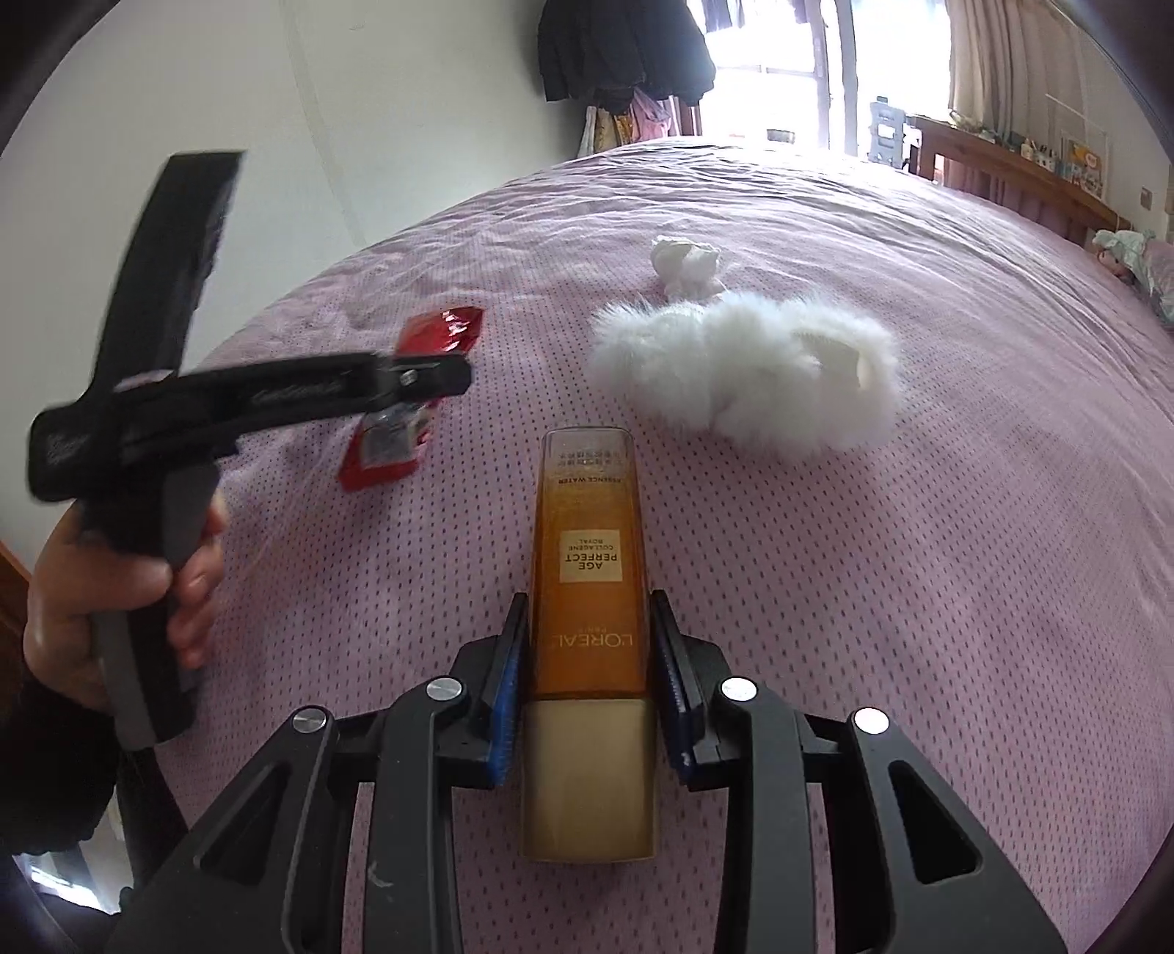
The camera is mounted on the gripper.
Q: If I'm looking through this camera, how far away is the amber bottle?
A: 10.8 centimeters
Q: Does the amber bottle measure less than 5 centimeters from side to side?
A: Yes
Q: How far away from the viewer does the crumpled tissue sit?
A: 21.6 centimeters
